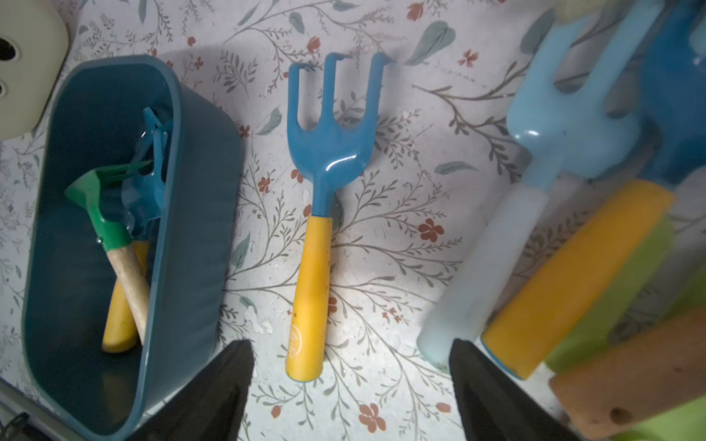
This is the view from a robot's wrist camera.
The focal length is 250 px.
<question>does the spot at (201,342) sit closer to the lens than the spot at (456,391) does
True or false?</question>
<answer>False</answer>
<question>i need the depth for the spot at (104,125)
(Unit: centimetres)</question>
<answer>Around 23.0 centimetres</answer>
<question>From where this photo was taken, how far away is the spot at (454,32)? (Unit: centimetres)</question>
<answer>Around 15.9 centimetres</answer>
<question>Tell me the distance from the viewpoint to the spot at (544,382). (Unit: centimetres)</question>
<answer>Around 13.6 centimetres</answer>
